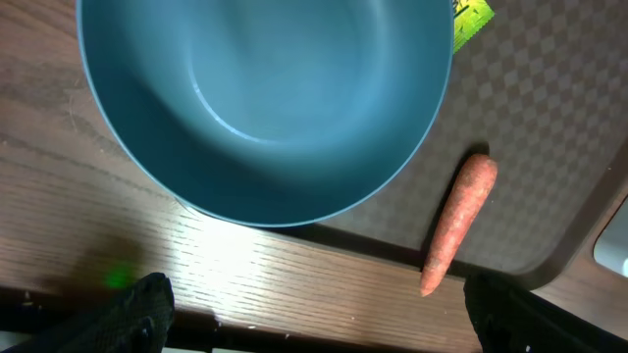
Considering only the vertical axis of the image, is the yellow-green snack packet down or up from the carrot?
Up.

Tell me: which way should the gripper move sideways to avoid the carrot, left or right?
Left.

gripper close to the yellow-green snack packet: should it move right or left to back off?
Left.

